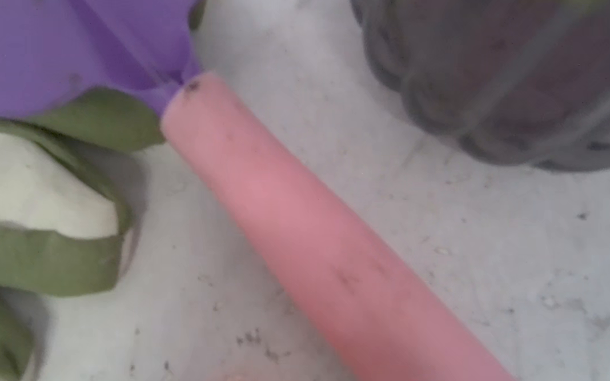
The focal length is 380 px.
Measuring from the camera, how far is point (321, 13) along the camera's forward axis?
12.0 cm

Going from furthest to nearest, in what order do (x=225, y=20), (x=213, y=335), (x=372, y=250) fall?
1. (x=225, y=20)
2. (x=213, y=335)
3. (x=372, y=250)

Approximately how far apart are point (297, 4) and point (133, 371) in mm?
108

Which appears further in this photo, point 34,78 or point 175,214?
point 175,214

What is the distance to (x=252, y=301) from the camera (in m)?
0.100

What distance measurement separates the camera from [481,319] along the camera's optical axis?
0.102 meters

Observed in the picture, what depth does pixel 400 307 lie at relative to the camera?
0.248ft

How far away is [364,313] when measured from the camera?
76mm

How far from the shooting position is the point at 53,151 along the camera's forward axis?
0.095 m

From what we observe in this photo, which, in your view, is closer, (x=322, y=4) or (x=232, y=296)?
(x=232, y=296)

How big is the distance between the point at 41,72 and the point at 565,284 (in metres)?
0.137

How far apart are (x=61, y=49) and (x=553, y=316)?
134 millimetres

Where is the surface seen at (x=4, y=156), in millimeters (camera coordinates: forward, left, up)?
(95, 78, 8)

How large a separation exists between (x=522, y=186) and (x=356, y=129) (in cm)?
4.8

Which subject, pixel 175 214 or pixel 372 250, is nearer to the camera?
pixel 372 250

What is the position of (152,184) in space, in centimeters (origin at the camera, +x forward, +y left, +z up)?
(10.6, 4.3, 0.1)

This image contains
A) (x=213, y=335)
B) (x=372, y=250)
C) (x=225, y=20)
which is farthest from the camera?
(x=225, y=20)

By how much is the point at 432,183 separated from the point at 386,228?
17mm

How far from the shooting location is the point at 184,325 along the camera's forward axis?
0.097 metres

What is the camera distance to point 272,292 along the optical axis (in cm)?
10.1

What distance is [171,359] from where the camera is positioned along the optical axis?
0.312 ft

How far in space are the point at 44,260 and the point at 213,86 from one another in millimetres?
60

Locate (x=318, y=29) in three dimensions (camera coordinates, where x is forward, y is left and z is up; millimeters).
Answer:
(119, -3, 43)
